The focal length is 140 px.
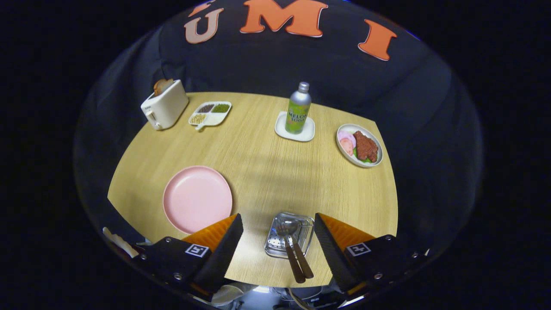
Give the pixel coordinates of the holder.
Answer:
(289, 236)

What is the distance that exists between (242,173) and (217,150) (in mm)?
122

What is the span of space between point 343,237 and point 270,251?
0.723 ft

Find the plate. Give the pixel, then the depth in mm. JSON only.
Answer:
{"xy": [197, 198], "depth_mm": 295}

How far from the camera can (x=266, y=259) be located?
233 mm

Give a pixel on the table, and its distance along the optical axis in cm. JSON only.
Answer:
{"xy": [267, 172], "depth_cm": 36.6}

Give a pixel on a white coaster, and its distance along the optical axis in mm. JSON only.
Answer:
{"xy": [309, 131], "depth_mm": 452}

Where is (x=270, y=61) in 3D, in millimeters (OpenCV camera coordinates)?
(-38, -502, 469)

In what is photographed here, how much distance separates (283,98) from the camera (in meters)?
0.564

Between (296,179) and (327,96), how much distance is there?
0.503 m

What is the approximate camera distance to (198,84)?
643 mm

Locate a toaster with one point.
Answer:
[165,105]

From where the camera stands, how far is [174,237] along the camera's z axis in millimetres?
225

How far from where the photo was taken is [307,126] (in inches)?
18.24

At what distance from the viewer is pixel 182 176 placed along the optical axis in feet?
1.017

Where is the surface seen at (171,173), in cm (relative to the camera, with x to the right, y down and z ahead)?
(-31.5, 4.3, 32.5)

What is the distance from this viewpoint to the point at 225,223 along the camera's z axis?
0.118 metres

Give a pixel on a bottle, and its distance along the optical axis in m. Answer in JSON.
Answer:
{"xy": [298, 109], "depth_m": 0.345}

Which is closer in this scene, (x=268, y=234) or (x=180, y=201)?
(x=268, y=234)

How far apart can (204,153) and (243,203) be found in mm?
212

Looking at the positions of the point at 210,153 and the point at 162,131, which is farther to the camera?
the point at 162,131

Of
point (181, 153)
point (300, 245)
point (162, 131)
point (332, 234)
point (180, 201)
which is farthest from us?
point (162, 131)

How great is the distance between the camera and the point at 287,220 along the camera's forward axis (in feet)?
0.905
